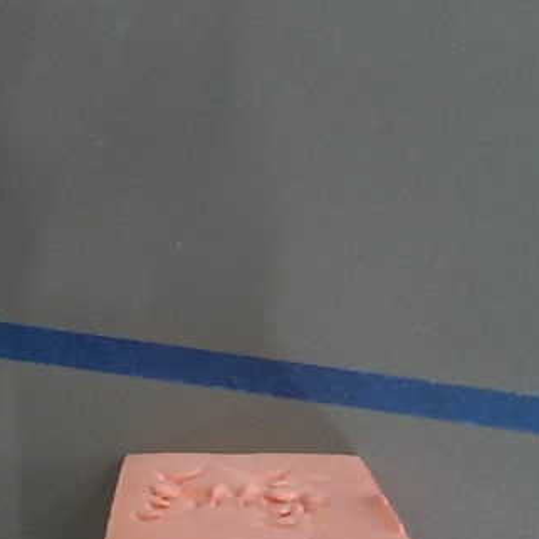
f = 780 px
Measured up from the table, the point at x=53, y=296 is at 0.0 centimeters.
